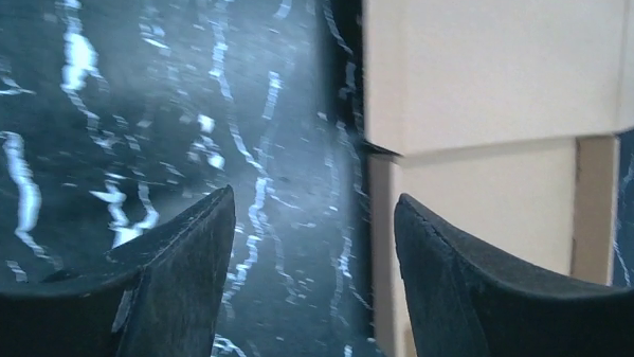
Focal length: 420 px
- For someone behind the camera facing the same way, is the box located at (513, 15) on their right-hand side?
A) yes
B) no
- A) yes
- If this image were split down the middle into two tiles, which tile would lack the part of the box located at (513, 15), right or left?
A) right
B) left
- B) left
